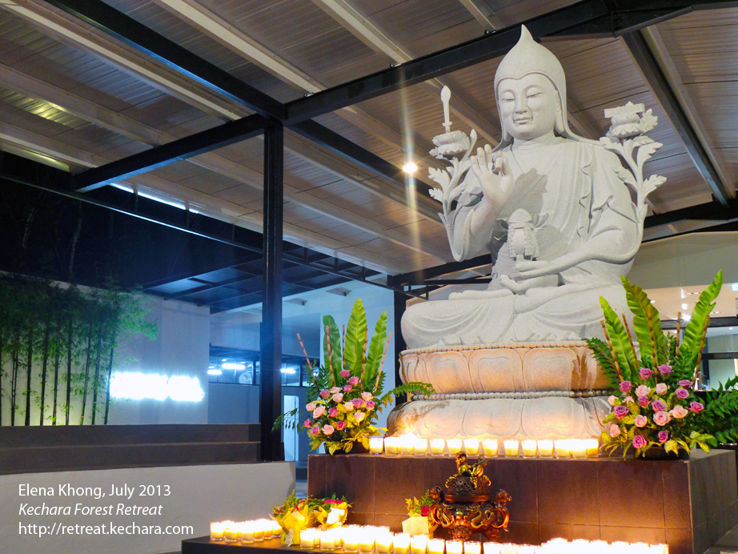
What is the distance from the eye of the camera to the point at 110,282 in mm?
6473

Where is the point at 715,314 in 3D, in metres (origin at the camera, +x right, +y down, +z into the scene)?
(4.93, 0.53, 10.61)

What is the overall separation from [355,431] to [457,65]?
8.41ft

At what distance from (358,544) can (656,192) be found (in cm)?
701

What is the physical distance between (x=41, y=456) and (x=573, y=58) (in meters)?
4.67

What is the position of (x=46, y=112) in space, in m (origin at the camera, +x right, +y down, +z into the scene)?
(-2.50, -1.28, 5.79)

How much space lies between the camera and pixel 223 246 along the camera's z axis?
317 inches

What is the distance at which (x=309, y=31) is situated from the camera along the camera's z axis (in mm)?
5023

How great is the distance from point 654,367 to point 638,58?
2.99m

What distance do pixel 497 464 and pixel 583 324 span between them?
0.93 m

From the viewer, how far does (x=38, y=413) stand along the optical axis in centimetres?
562

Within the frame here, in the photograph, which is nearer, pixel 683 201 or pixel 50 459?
pixel 50 459

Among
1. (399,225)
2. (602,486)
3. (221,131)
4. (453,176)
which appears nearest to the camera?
(602,486)

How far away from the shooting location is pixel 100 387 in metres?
6.14

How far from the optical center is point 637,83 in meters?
6.07

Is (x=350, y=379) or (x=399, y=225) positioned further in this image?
(x=399, y=225)

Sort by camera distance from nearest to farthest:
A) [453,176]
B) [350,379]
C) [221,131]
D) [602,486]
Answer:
1. [602,486]
2. [350,379]
3. [453,176]
4. [221,131]

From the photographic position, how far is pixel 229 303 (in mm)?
8008

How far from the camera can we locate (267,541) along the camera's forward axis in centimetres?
326

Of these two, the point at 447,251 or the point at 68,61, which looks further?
the point at 447,251

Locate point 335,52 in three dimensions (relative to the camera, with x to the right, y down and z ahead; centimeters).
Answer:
(-24, -160, 530)

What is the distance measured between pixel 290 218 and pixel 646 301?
5.80 m

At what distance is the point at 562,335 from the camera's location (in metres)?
3.76
